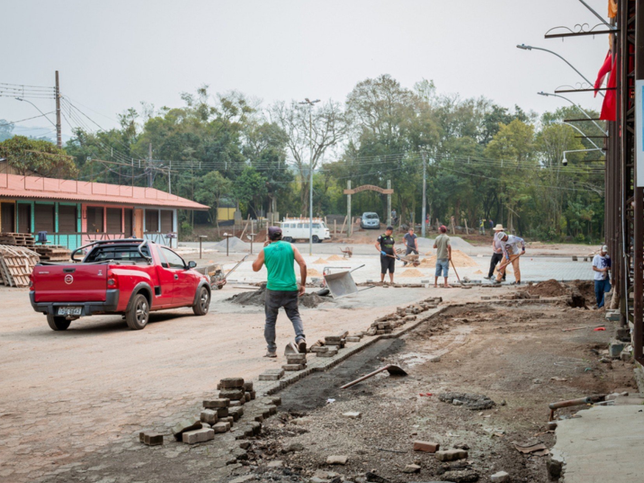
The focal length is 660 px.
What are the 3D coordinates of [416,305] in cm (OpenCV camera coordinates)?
(221, 150, 1541)

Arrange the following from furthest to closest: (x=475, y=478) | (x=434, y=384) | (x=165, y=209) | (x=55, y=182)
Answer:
(x=165, y=209) > (x=55, y=182) > (x=434, y=384) > (x=475, y=478)

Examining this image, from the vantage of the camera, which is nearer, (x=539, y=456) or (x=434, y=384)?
(x=539, y=456)

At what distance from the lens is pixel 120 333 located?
12045mm

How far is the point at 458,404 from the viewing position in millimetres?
6966

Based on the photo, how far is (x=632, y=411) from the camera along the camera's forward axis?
5.89 metres

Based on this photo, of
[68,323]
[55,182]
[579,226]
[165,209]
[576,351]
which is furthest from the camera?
[579,226]

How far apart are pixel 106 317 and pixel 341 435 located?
10.1 meters

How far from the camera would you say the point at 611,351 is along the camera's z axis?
963 cm

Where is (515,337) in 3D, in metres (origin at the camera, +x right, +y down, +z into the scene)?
(3.48, 1.72, 11.82)

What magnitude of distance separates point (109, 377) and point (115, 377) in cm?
6

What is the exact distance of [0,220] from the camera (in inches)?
1271

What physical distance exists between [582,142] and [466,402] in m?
64.6

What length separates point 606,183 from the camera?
2331cm

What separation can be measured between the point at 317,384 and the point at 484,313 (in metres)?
8.51

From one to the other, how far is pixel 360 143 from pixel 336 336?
222ft

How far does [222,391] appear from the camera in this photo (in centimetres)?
659

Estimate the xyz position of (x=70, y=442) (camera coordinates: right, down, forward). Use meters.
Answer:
(-2.09, 1.67, 5.53)

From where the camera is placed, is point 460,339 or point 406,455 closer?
point 406,455

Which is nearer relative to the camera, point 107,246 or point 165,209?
point 107,246

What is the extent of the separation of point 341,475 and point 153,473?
136cm

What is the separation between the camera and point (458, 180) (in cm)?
6991

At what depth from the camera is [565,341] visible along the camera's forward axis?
36.2ft
